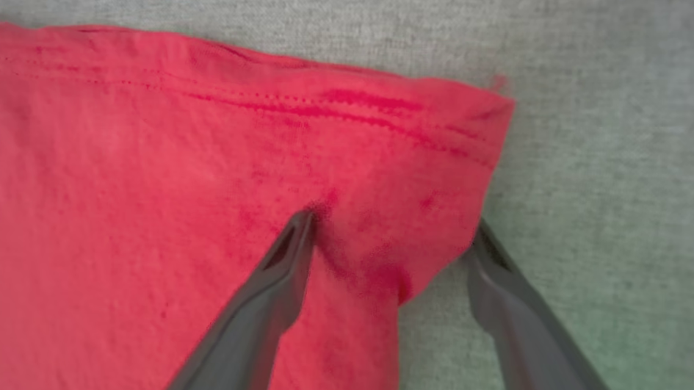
What's the range from the camera to the garment at [132, 197]? Use meters.
Answer: Roughly 0.118 m.
Quick check: how far is pixel [549, 106] from the garment at [132, 197]? Use meters.
Answer: Roughly 0.123 m.
Is the separation between pixel [120, 15] and the camera under 0.19 m? (Y/N)
Answer: Y.
If I'm looking through this camera, how far away is pixel [233, 153]? Use meters.
Answer: Roughly 0.105 m.
What's the distance from my viewpoint to pixel [635, 167]? Use meters.
Answer: Roughly 0.077 m.
What distance is pixel [319, 106] from the camera at? Use meters.
Answer: Roughly 0.095 m.
Please report the distance between the lens and pixel [593, 256]. Use meters.
Answer: Roughly 0.081 m.
